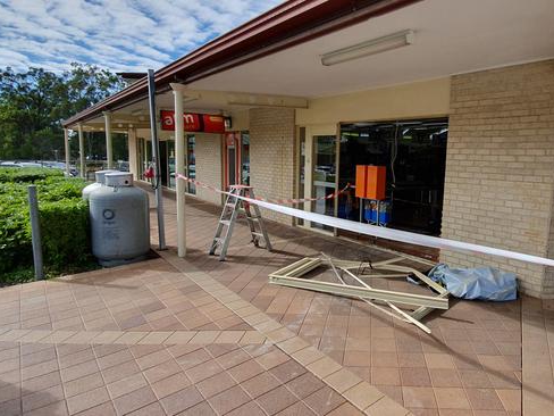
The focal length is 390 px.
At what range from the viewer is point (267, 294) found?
424cm

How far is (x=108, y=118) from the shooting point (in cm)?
1065

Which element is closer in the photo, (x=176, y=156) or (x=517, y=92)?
(x=517, y=92)

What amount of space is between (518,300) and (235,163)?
7.59m

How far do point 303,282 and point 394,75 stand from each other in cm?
292

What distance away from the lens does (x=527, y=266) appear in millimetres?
4103

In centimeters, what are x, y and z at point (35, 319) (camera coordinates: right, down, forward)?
(-223, 104, 384)

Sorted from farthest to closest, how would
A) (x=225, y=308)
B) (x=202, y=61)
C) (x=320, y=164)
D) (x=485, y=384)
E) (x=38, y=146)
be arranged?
1. (x=38, y=146)
2. (x=320, y=164)
3. (x=202, y=61)
4. (x=225, y=308)
5. (x=485, y=384)

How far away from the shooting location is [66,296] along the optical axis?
14.5 ft

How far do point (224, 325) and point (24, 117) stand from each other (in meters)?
53.8

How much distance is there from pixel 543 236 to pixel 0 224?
6667 millimetres

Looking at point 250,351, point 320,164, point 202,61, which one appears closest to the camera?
point 250,351

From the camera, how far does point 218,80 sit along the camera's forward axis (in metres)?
5.48

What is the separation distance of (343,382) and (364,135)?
4704 mm

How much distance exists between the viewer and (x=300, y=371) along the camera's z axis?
2.80 m

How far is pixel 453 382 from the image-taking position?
8.49 feet

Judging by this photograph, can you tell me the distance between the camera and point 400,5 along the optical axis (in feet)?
8.03

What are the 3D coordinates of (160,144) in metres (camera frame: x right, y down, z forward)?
(-4.63, -2.53, 16.11)

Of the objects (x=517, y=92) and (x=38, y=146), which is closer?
(x=517, y=92)

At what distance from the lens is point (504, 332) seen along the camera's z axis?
327 centimetres

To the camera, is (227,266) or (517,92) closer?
(517,92)

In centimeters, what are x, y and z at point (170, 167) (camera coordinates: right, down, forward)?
(-417, -160, 1588)

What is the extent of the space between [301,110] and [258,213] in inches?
107
